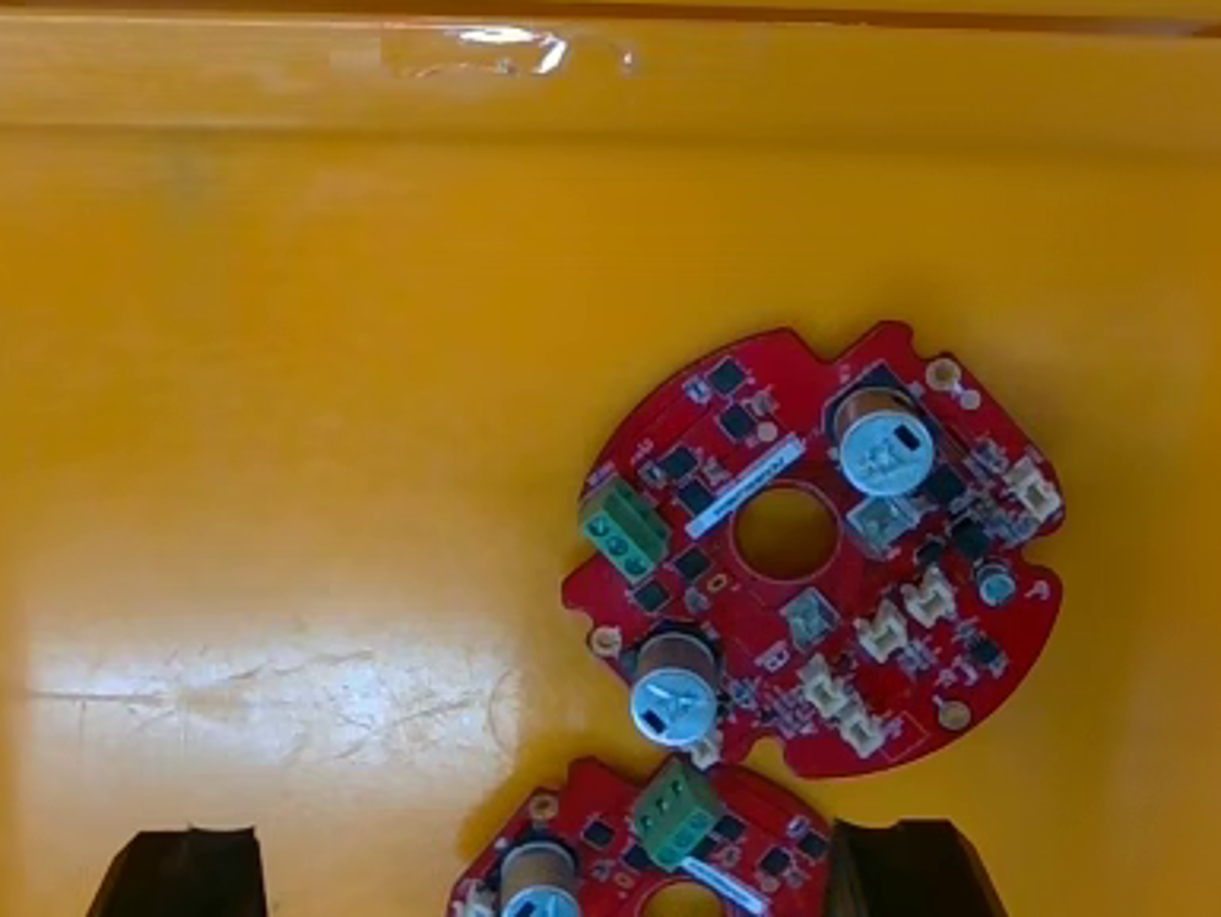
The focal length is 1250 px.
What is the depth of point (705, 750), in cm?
24.6
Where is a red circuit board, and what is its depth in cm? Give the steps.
Location: (851, 664)
Opposite edges: (662, 389), (982, 719)
Apparent size = √((982 − 662)² + (719 − 389)²) = 460 px
Physical size ≈ 9.1 cm
Depth = focal length × physical size ÷ apparent size = 1250 × 9.1 ÷ 460 = 24.7 cm
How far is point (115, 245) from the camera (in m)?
0.230
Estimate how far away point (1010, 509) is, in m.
0.229
